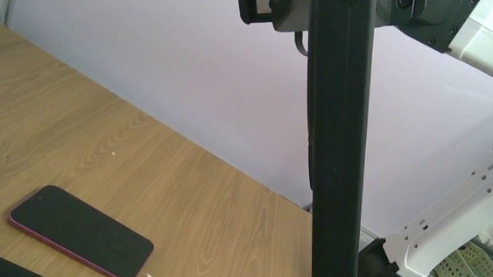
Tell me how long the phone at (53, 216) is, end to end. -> 14.5 centimeters.
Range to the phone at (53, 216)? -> 38.2 centimeters.
